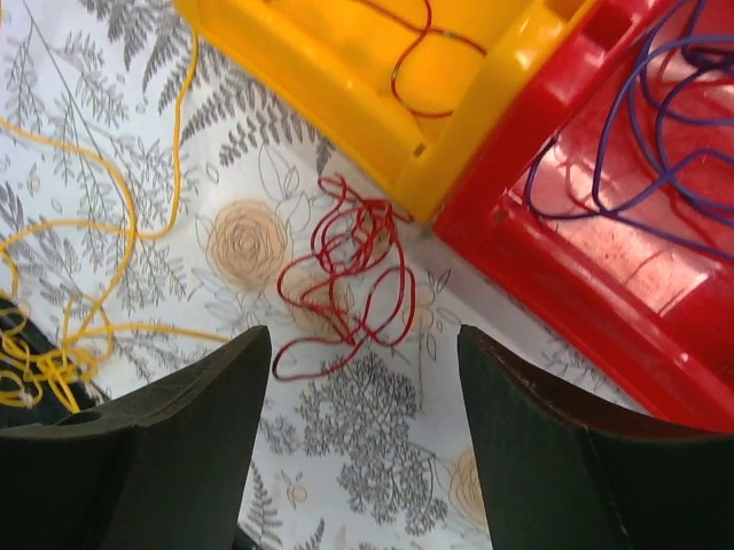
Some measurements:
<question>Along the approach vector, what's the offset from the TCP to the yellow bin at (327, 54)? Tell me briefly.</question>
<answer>Around 0.058 m forward.</answer>
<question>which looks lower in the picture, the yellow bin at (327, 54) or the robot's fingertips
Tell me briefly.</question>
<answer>In the picture, the robot's fingertips appear lower than the yellow bin at (327, 54).</answer>
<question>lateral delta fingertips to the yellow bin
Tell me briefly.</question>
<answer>0.011 m left, roughly.</answer>
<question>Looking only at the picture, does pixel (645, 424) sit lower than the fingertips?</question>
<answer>Yes.</answer>
